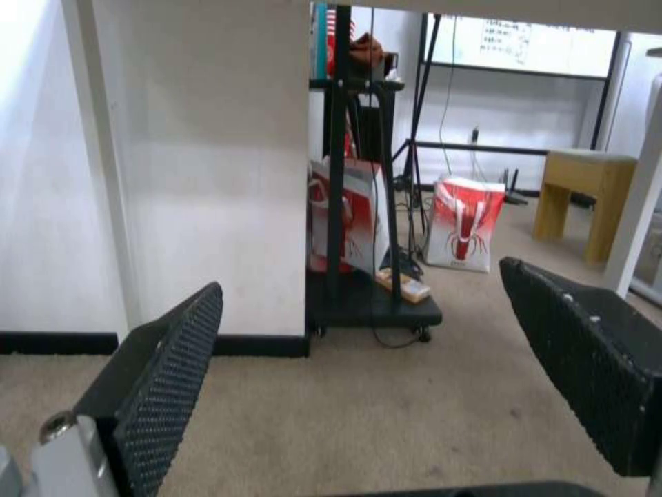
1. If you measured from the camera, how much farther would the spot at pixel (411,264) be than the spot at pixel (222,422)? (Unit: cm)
58.1 cm farther.
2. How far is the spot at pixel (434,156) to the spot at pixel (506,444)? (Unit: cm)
They're about 242.9 cm apart.
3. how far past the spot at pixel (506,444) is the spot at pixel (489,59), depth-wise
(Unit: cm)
It's 175.4 cm farther away.
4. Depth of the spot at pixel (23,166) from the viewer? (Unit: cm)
I'd estimate 76.6 cm.
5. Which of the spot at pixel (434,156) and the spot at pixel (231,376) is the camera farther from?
The spot at pixel (434,156).
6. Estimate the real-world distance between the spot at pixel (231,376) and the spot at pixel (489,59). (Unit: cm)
254.3 cm
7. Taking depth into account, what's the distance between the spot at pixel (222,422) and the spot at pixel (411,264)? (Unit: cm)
The distance is about 83.9 cm.
